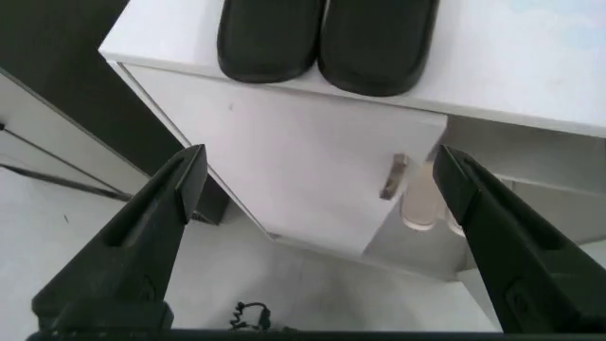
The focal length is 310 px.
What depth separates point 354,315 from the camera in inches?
31.54

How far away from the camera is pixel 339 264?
2.791 ft

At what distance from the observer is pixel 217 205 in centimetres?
90.0

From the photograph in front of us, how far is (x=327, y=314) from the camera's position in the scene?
812 mm

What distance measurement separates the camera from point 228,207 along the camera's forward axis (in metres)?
0.937

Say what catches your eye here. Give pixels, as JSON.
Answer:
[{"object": "black slippers", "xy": [326, 38]}]
